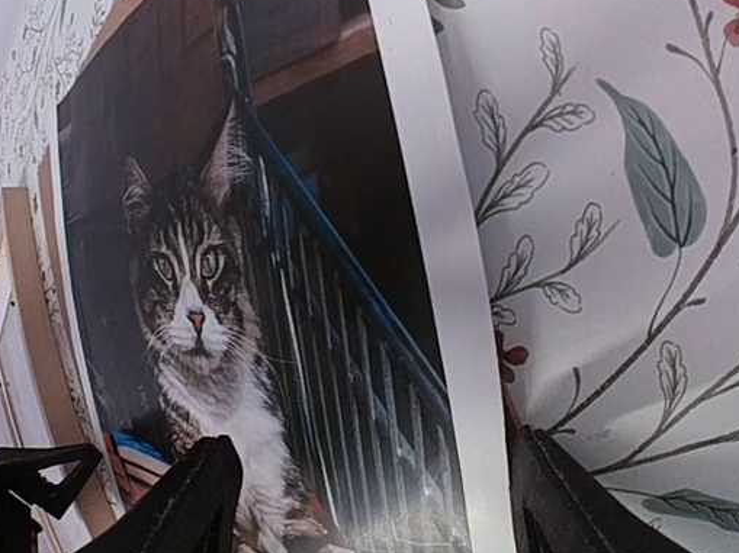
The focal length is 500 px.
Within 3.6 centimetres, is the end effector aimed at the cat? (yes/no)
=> No.
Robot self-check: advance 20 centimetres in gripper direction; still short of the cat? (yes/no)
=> No.
